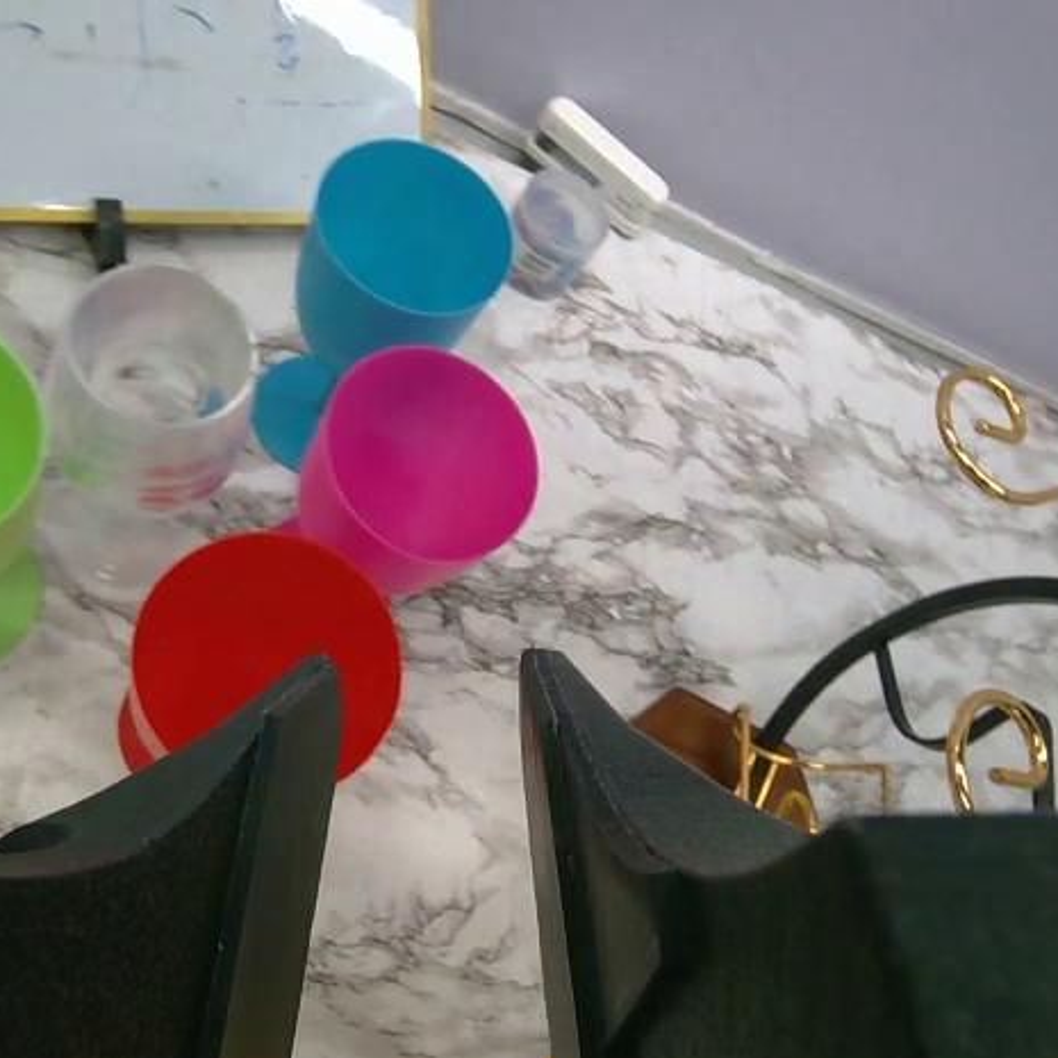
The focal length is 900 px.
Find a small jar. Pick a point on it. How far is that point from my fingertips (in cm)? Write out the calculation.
Where the fingertips would meet: at (429, 669), depth ≈ 14.9 cm
Small jar: at (558, 217), depth ≈ 54.5 cm
Ahead = object depth - fingertip depth = 54.5 - 14.9 = 39.6 cm
Right of the fingertips ≈ 6.0 cm
Down from the fingertips ≈ -22.7 cm
Straight-line distance = √(ahead² + right² + down²) = √(39.6² + 6.0² + (-22.7)²) = 46.0 cm
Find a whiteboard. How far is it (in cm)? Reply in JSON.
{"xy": [203, 112], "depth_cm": 45.7}
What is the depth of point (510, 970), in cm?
43.8
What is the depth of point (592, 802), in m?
0.083
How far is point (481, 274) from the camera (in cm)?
37.4
